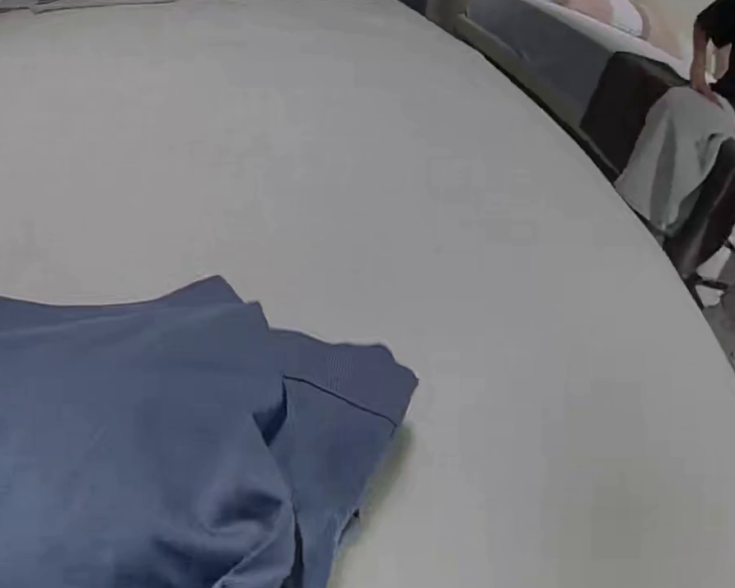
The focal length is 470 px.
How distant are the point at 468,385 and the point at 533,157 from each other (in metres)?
0.28

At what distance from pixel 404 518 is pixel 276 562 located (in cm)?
7.6

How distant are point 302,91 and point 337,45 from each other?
18.5 centimetres

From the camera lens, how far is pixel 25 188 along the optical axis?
0.890ft

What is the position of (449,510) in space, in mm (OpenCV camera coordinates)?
(37, 84, 178)

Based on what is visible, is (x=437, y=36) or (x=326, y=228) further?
(x=437, y=36)

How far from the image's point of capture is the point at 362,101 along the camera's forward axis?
1.407 feet

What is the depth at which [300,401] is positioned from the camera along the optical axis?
0.537 ft

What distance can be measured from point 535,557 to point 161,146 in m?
0.35

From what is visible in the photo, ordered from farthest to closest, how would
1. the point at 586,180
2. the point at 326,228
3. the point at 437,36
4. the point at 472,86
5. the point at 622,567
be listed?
the point at 437,36
the point at 472,86
the point at 586,180
the point at 326,228
the point at 622,567

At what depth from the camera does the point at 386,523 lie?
0.17 meters

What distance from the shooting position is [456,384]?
22.1 centimetres

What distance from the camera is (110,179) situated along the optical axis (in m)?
0.29

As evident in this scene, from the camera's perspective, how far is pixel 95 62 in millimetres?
466

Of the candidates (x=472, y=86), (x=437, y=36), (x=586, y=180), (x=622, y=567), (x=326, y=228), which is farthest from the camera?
(x=437, y=36)

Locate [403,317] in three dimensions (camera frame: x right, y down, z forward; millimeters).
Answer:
(18, 11, 242)

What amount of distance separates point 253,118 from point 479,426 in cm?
29.7

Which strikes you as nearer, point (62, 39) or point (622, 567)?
point (622, 567)

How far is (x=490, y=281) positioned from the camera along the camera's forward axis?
278mm

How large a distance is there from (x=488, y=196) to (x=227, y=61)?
1.049ft

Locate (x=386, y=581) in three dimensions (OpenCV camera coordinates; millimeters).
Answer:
(13, 103, 152)

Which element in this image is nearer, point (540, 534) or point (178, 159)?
point (540, 534)

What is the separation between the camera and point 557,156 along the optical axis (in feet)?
1.44
